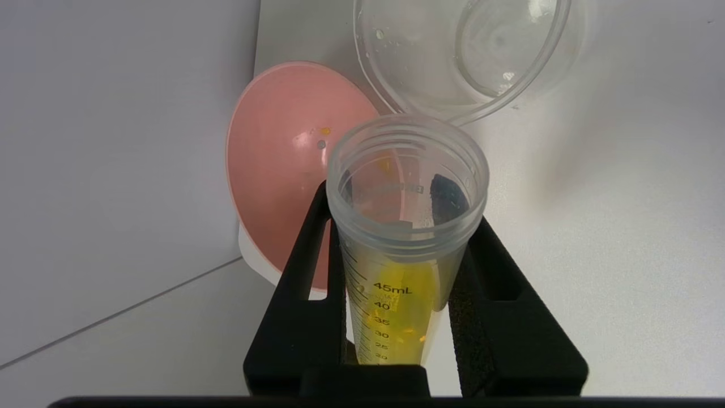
- Point to the pink bowl.
- <278, 170>
